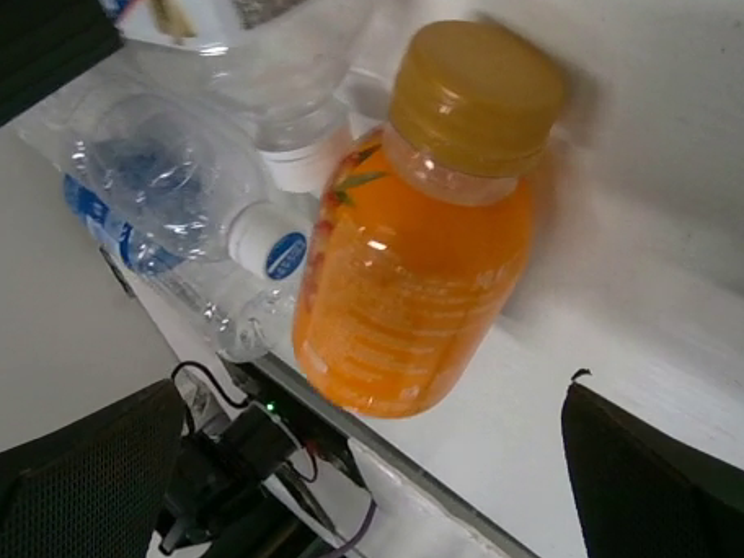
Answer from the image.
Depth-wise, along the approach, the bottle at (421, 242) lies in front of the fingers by 3.6 cm.
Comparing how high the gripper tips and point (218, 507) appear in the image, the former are higher.
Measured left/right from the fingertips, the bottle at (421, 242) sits 1.2 cm to the right.
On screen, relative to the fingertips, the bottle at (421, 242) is higher.
